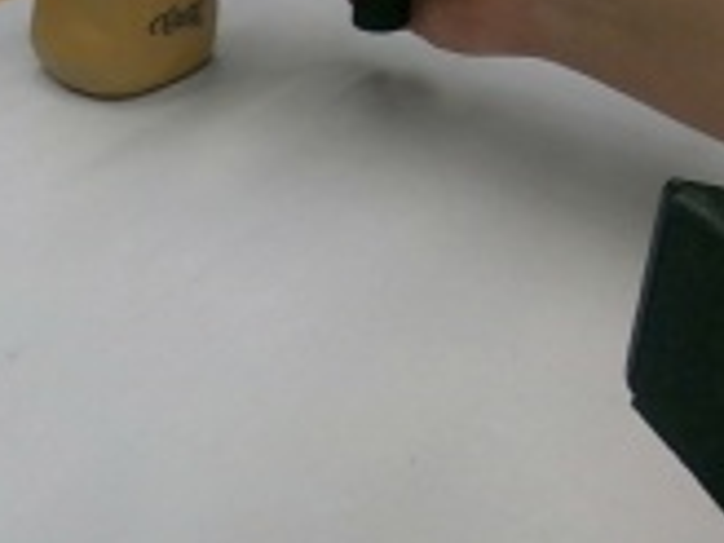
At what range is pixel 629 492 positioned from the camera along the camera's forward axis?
26.7cm

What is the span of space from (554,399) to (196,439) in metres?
0.106

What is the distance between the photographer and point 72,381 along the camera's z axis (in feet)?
0.897

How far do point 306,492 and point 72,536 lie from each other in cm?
6.2

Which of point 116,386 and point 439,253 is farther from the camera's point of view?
point 439,253

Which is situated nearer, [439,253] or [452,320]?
[452,320]

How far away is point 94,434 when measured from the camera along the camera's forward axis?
0.851 feet

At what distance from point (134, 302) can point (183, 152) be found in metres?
0.095

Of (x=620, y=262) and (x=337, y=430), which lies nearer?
(x=337, y=430)

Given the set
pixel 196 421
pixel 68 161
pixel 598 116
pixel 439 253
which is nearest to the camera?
pixel 196 421

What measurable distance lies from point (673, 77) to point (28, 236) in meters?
0.224

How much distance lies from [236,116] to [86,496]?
0.672 feet

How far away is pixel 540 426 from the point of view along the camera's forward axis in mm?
283

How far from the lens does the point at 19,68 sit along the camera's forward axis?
0.422 metres

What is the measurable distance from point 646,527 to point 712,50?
153mm

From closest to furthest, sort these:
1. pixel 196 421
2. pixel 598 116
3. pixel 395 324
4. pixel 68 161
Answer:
pixel 196 421 < pixel 395 324 < pixel 68 161 < pixel 598 116

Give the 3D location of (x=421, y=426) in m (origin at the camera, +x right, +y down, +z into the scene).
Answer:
(0.016, 0.044, 0.277)

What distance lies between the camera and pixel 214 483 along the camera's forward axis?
0.251 metres

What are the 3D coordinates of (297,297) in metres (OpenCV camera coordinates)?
(-0.022, 0.009, 0.315)

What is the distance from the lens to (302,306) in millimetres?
313

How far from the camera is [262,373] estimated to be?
0.286 meters

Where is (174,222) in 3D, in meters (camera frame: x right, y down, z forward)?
(-0.069, -0.017, 0.342)

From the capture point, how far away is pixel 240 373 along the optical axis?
11.23 inches
